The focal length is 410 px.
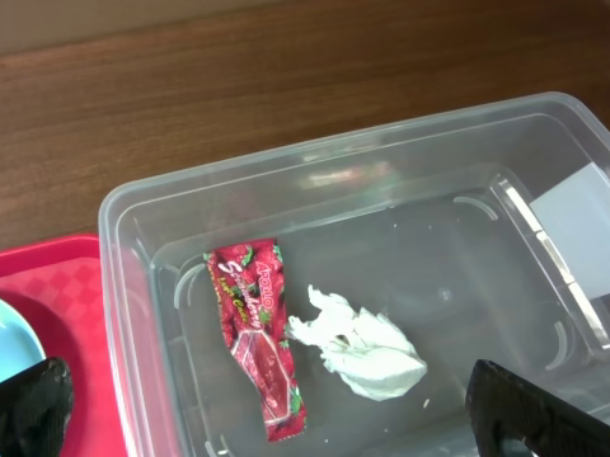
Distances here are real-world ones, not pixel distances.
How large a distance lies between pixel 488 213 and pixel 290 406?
22.8 centimetres

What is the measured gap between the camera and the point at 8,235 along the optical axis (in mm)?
300

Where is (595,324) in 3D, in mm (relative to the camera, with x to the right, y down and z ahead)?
(211, 70, 318)

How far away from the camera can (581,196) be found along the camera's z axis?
0.300 metres

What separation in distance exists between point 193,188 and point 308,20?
301 millimetres

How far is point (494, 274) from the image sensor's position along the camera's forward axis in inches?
13.30

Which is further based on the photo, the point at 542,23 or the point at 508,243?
the point at 542,23

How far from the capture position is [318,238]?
1.078 feet

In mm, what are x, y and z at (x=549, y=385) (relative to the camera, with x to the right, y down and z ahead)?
(172, 111, 304)

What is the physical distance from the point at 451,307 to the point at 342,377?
0.106 meters

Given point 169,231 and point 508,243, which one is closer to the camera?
point 169,231

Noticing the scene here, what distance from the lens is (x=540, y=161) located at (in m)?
0.320

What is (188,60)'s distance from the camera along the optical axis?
1.313 feet

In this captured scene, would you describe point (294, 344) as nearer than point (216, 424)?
No

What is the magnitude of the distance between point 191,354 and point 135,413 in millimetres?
105

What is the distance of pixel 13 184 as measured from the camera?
319 millimetres

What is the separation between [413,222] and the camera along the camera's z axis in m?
0.346
